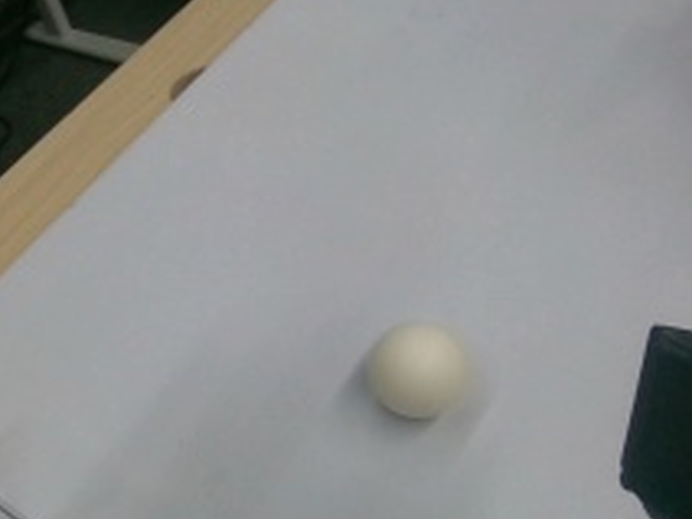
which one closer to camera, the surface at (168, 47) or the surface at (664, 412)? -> surface at (664, 412)
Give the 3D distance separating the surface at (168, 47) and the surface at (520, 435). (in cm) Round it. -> 41
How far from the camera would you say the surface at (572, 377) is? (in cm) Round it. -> 33
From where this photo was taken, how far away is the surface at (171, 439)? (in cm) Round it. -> 32
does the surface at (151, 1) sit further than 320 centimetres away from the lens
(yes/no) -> No.
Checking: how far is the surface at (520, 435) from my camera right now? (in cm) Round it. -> 31
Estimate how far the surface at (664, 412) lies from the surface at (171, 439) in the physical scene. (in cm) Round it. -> 27
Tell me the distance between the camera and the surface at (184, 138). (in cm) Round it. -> 46
